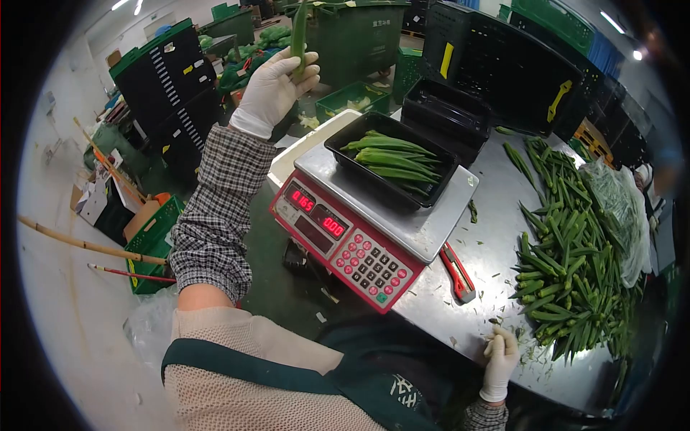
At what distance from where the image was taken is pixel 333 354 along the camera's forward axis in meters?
0.333

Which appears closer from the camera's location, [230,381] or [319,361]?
[230,381]

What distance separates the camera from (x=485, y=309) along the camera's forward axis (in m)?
0.353

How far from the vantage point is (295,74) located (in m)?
0.249

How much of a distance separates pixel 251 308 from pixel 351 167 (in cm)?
113.0

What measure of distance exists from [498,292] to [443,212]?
22.8 centimetres

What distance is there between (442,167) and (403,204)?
12.0cm

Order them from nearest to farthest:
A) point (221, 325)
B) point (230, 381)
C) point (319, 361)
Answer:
point (230, 381)
point (221, 325)
point (319, 361)

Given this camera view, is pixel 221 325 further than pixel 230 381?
Yes

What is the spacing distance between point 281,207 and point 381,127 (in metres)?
0.251

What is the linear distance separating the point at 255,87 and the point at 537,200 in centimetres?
73.0

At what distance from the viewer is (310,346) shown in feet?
1.035

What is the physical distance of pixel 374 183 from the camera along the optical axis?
1.211 ft

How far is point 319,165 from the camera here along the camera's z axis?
1.253 feet

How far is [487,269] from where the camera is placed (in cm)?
39.6

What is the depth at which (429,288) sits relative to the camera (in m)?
0.381

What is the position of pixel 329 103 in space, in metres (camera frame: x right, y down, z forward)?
(-0.233, -1.149, 1.999)

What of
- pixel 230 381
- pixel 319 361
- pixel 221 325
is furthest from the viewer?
pixel 319 361

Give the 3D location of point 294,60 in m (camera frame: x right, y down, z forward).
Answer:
(-0.073, -0.196, 0.216)

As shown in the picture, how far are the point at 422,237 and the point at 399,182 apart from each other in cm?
9.6

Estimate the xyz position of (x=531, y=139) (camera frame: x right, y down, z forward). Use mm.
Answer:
(729, -316, 636)

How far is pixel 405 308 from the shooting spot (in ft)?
1.205
